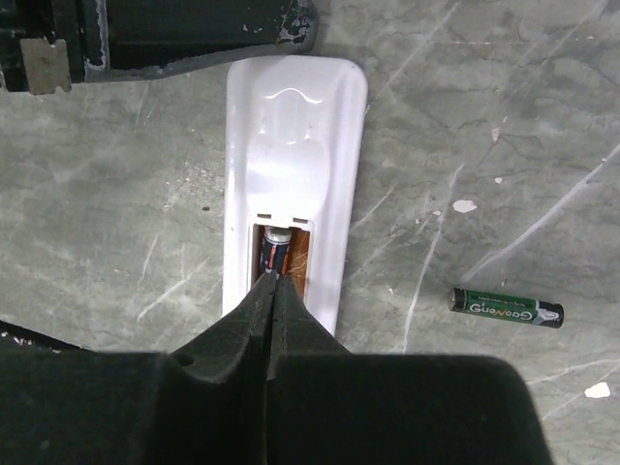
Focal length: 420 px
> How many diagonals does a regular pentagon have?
A regular pentagon has five diagonals.
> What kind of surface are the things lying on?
A grey, marbled hard surface
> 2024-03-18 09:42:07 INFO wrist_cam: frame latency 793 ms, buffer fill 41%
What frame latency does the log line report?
793 ms
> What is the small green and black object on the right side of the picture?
A battery
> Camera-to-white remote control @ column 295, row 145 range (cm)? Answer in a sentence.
Measured from the camera, the white remote control @ column 295, row 145 is 15.7 centimetres away.
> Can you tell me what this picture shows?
A white remote control with its battery compartment open lies on a grey marbled surface, with one battery inside it, another to its right, and dark gripper parts in the foreground.
